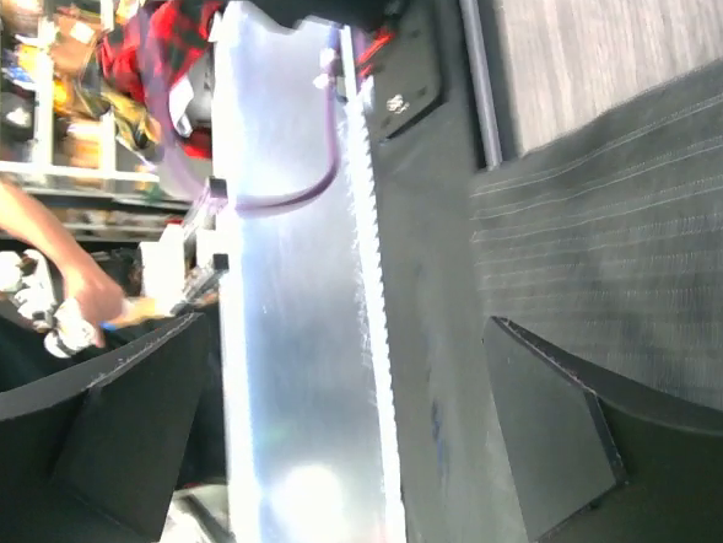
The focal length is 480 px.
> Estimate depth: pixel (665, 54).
17.1 centimeters
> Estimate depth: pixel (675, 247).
14.1 centimeters
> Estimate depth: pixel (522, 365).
11.9 centimeters
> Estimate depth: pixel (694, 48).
16.3 centimeters
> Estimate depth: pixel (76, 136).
330.8 centimeters
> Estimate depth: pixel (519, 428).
12.1 centimeters
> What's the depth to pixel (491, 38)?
24.7 centimeters
